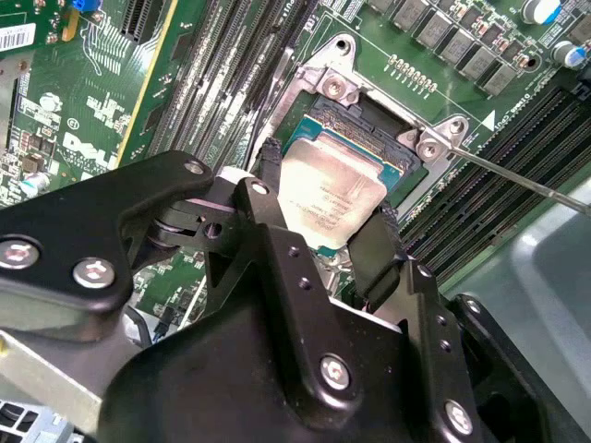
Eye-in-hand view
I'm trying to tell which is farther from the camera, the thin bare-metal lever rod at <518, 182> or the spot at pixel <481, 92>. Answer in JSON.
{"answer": "spot at pixel <481, 92>"}

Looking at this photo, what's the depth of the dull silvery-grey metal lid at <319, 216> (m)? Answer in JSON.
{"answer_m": 0.152}

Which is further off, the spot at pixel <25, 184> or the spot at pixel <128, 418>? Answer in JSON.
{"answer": "spot at pixel <25, 184>"}

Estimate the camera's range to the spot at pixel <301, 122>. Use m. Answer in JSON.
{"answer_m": 0.138}

